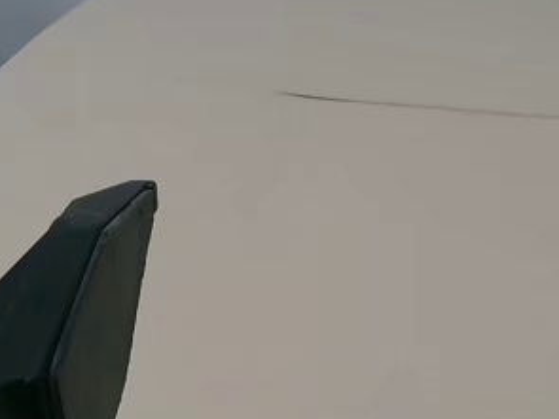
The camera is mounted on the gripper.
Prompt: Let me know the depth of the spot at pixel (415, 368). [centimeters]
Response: 24.8 centimeters

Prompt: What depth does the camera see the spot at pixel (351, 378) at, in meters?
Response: 0.246 meters

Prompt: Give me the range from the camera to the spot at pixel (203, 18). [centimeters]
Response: 55.6 centimeters

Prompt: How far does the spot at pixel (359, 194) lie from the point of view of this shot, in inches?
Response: 13.4 inches

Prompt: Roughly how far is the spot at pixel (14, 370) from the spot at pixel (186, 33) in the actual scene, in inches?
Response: 18.7 inches

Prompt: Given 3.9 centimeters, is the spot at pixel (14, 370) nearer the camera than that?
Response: No

